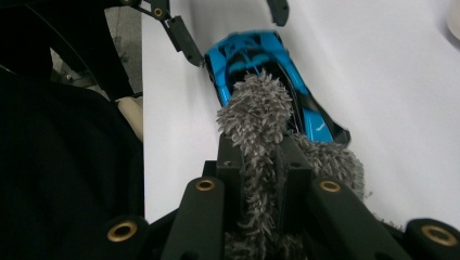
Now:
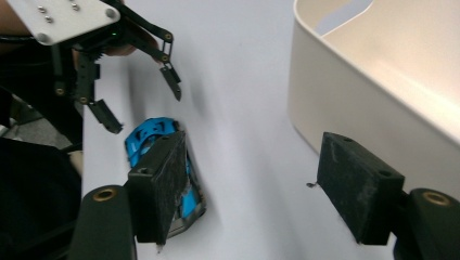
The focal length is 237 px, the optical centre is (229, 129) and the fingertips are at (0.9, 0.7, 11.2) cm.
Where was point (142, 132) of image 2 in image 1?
[228, 47]
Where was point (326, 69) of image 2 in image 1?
out of view
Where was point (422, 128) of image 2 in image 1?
out of view
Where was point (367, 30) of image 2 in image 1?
out of view
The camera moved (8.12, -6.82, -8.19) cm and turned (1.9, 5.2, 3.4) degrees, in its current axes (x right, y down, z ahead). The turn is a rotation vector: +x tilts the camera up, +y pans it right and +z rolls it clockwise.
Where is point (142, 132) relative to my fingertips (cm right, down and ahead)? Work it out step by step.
Match in image 1: (228, 47)
Lens distortion: small
Without the rotation = (228, 47) rotated by (-1.9, -5.2, -3.4) degrees = (202, 56)
Parallax in y = 56 - 132 = -76 px
Pixels from centre = 56 - 129 = -73 px
Depth = (focal length * move down - pixels from centre * move ahead) / parallax = (237 * (-6.82) - (-73) * (-8.19)) / (-76) = (-1616.34 - 597.87) / (-76) = -2214.21 / (-76) = 29.1 cm
Right of the camera = (x - centre x) * depth / focal length = (142 - 229) * 29.1 / 237 = -10.7 cm
Down from the camera = (y - centre y) * depth / focal length = (132 - 129) * 29.1 / 237 = 0.4 cm
From the fingertips = (right, down, depth) - fingertips = (-10.7, 0.4, 29.1) - (0.9, 0.7, 11.2) = (-11.6, -0.3, 17.9) cm
If I closed now, would that point be between the fingertips? no
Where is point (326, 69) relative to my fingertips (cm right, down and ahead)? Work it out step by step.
Match in image 1: out of view, so can't triangulate
Depth: about 16.8 cm
Right of the camera = (x - centre x) * depth / focal length = (326 - 229) * 16.8 / 237 = 6.9 cm
Down from the camera = (y - centre y) * depth / focal length = (69 - 129) * 16.8 / 237 = -4.3 cm
From the fingertips = (right, down, depth) - fingertips = (6.9, -4.3, 16.8) - (0.9, 0.7, 11.2) = (6.0, -5.0, 5.6) cm
If I closed now, would that point be between the fingertips? no
